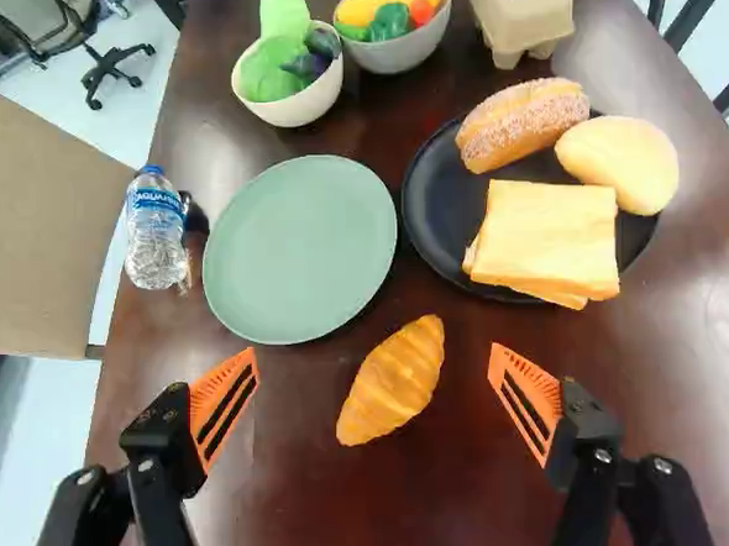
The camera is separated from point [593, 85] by 35.5 centimetres.
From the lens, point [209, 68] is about 59.6 centimetres away.
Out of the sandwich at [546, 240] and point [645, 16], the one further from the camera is point [645, 16].
